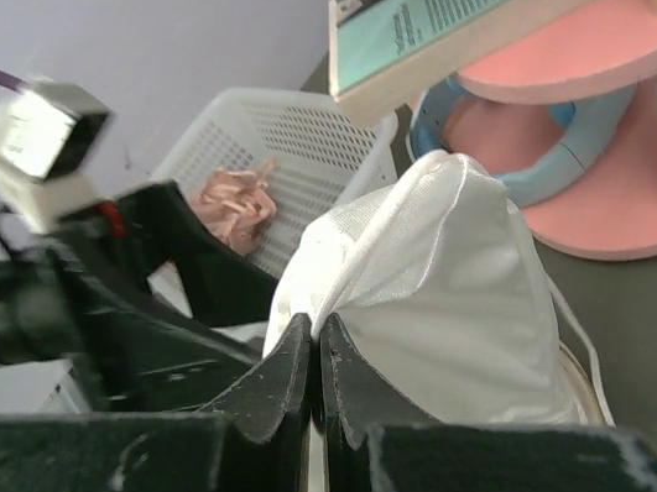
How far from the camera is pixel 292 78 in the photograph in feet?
2.738

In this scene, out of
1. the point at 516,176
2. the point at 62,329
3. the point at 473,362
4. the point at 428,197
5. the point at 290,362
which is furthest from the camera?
the point at 516,176

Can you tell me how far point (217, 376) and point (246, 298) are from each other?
9.7 cm

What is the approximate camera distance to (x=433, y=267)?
146mm

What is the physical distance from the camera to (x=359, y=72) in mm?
291

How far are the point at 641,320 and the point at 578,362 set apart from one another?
5.2 cm

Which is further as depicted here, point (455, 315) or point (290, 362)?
point (455, 315)

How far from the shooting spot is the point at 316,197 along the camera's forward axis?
59.9 centimetres

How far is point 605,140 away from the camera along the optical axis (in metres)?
0.372

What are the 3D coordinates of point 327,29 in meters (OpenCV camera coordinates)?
(-0.002, -0.378, 0.850)

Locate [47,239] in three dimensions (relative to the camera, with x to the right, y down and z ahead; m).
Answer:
(-0.110, -0.003, 0.190)

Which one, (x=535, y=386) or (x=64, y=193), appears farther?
(x=64, y=193)

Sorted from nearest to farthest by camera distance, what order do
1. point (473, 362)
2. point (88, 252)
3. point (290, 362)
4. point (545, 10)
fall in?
1. point (290, 362)
2. point (473, 362)
3. point (88, 252)
4. point (545, 10)

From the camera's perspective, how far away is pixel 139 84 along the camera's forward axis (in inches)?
26.99

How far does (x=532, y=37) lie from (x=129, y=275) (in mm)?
254

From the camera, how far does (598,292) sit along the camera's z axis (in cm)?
36.3

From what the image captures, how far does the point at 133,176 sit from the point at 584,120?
59.5cm

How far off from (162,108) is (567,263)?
23.07 inches

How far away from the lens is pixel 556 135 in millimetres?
422

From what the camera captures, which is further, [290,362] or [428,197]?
[428,197]

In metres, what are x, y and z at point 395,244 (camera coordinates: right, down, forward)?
(0.019, 0.000, 0.137)

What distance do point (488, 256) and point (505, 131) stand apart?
13.31 inches

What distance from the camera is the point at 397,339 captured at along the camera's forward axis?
146 millimetres
